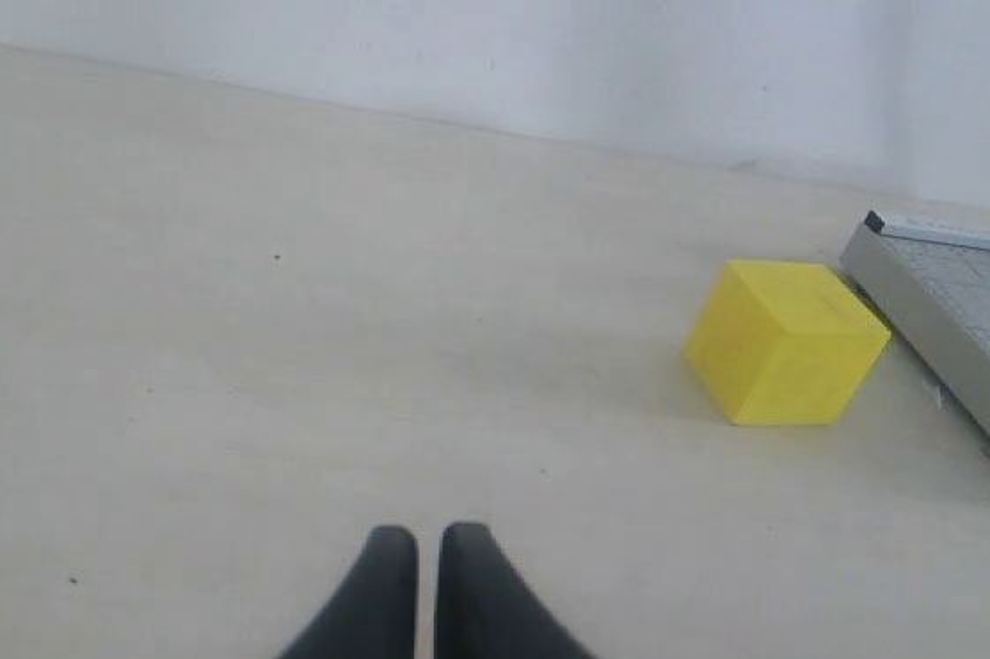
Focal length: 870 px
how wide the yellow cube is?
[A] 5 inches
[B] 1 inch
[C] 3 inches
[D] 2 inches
C
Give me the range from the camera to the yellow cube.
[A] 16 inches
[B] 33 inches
A
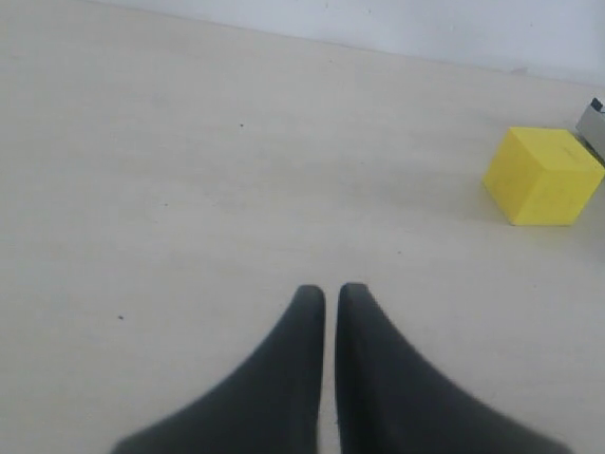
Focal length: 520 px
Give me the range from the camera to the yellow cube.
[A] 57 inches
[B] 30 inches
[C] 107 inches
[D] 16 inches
D
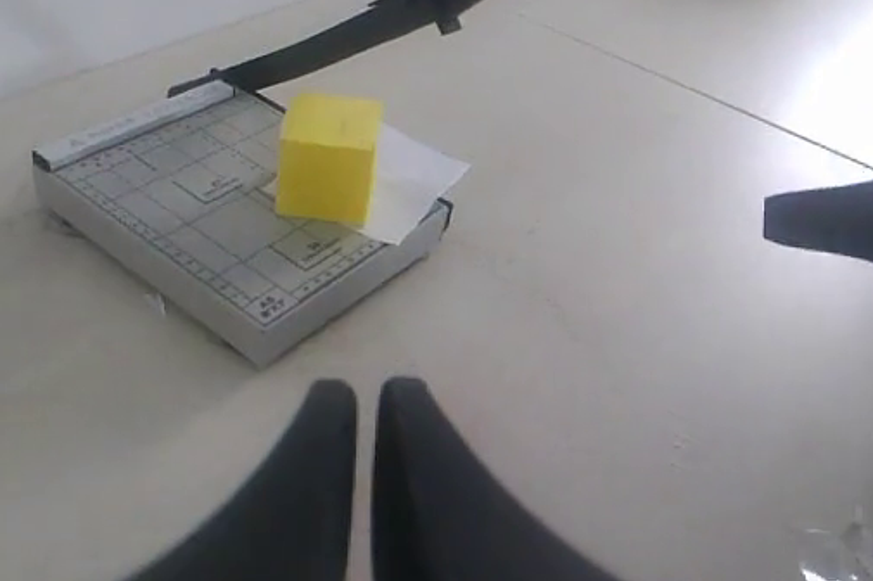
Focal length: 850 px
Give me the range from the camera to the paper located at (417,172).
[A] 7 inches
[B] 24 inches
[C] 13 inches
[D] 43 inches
B
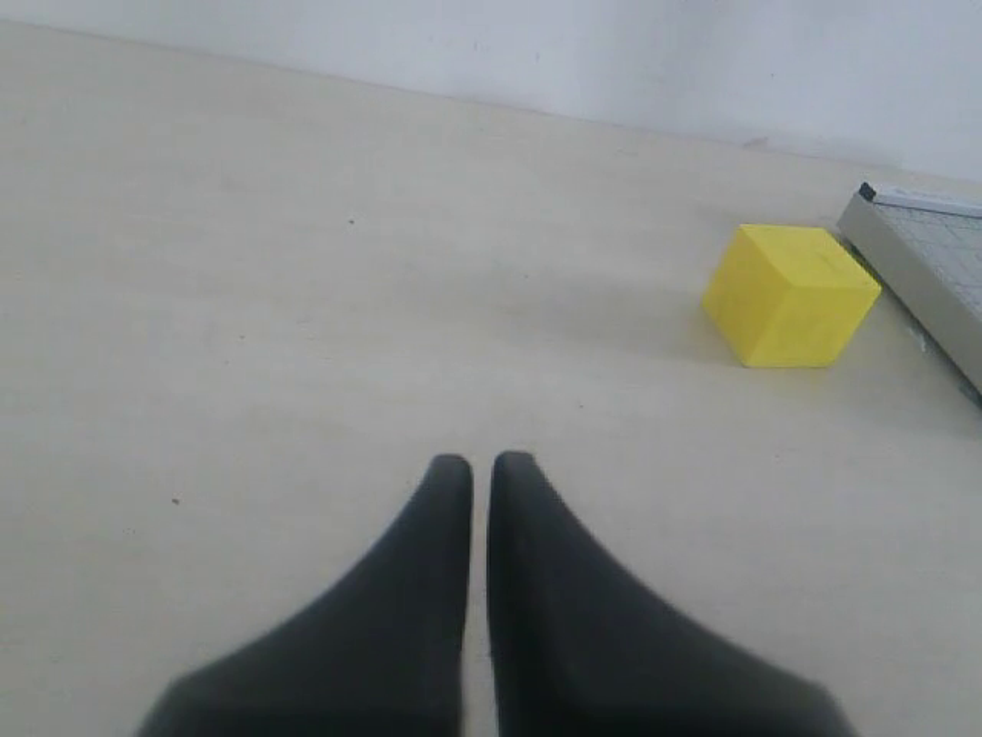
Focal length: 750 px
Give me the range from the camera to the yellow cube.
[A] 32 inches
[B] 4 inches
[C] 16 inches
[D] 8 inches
C
